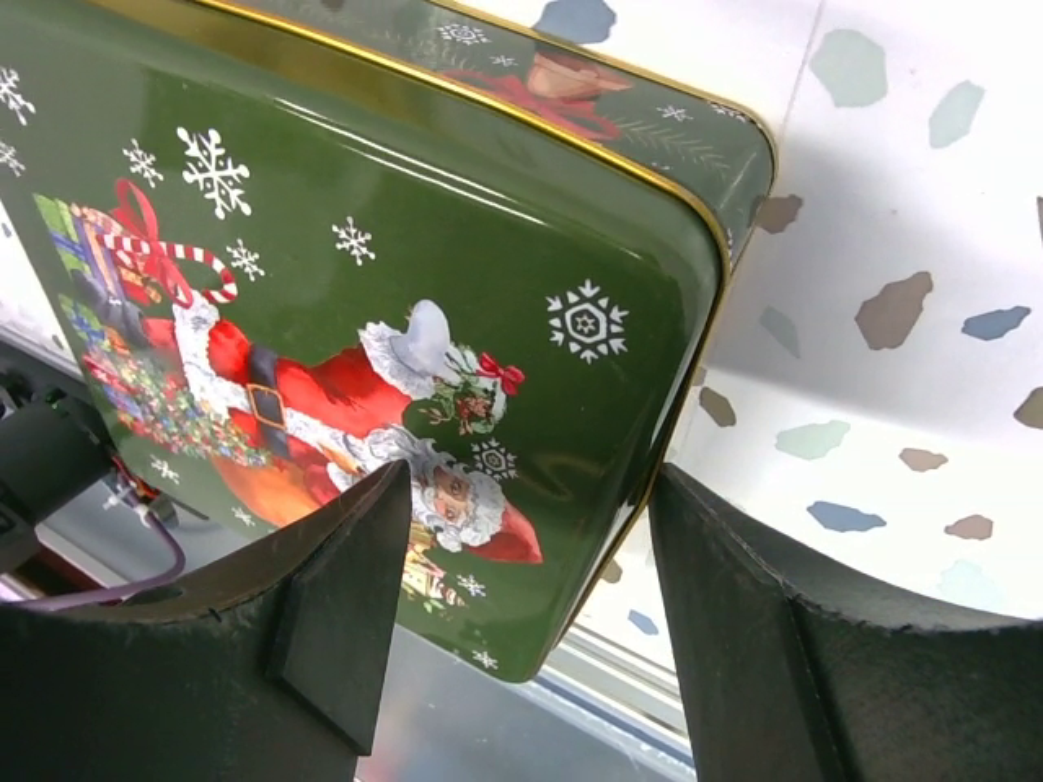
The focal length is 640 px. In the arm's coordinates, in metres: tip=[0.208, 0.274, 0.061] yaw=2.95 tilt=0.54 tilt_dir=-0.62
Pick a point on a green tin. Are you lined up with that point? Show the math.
Green tin: pixel (338, 240)
Going straight down, the gripper lands at: (528, 478)
Offset right in the picture ≈ -0.028 m
Offset up in the picture ≈ 0.059 m
Picture right, in the arm's axes = (cos(yaw), sin(yaw)) = (cos(2.95), sin(2.95)) = (-0.982, 0.190)
Picture up, in the arm's axes = (-sin(yaw), cos(yaw)) = (-0.190, -0.982)
Move = offset right × picture right + offset up × picture up = -0.028 × (-0.982, 0.190) + 0.059 × (-0.190, -0.982) = (0.016, -0.063) m
Goal = tip + move = (0.208, 0.274) + (0.016, -0.063) = (0.224, 0.211) m
Length of the move = √(0.016² + (-0.063)²) = 0.065 m
Lined up (within 0.02 m)? 0.065 ≥ 0.02, so no
